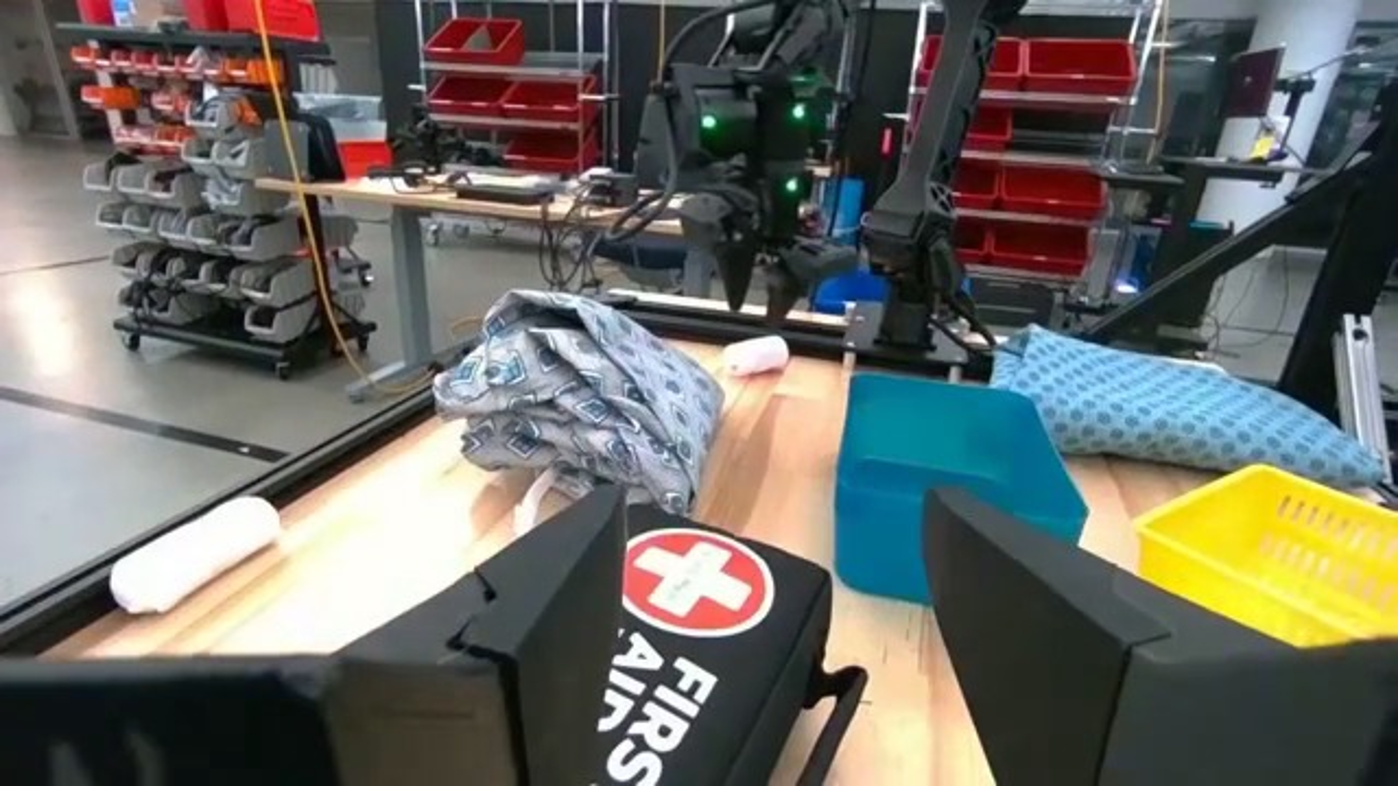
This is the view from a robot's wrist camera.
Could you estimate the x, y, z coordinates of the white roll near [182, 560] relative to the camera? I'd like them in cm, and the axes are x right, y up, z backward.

[-26.0, -8.0, -34.8]

